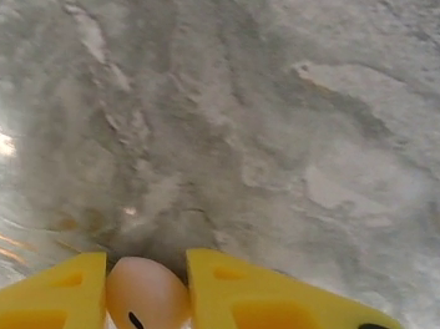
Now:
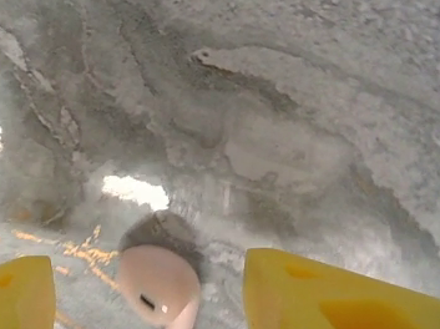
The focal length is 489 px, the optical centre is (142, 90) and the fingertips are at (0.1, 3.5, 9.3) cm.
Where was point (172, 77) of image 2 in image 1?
[264, 89]
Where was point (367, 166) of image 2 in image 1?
out of view
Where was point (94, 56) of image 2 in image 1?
[183, 56]
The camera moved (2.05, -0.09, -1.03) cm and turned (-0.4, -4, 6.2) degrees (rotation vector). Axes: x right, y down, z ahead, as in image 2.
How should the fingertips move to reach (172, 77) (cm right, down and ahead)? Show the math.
In image 1: (264, 89)
Lens distortion: small
With the camera's turn undone = (264, 89) rotated by (0.4, 4, -6.2) degrees = (300, 70)
Disparity in x = 300 - 172 = 128 px
Pixels from centre = 300 - 142 = 158 px
Depth = (focal length * move right - pixels from centre * move ahead) / disparity = (489 * 2.05 - 158 * (-1.03)) / 128 = (1002.45 - (-162.74)) / 128 = 1165.19 / 128 = 9.1 cm
Right of the camera = (x - centre x) * depth / focal length = (172 - 142) * 9.1 / 489 = 0.6 cm
Down from the camera = (y - centre y) * depth / focal length = (77 - 90) * 9.1 / 489 = -0.2 cm
From the fingertips = (right, down, depth) - fingertips = (0.6, -0.2, 9.1) - (0.1, 3.5, 9.3) = (0.5, -3.7, -0.2) cm
Would the fingertips close on that exact spot? no
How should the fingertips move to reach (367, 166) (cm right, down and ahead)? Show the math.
In image 1: out of view, so can't triangulate
Estimated depth ~ 9.7 cm
Right of the camera = (x - centre x) * depth / focal length = (367 - 142) * 9.7 / 489 = 4.5 cm
Down from the camera = (y - centre y) * depth / focal length = (166 - 90) * 9.7 / 489 = 1.5 cm
From the fingertips = (right, down, depth) - fingertips = (4.5, 1.5, 9.7) - (0.1, 3.5, 9.3) = (4.4, -2.0, 0.4) cm
Would the fingertips close on that exact spot? maybe
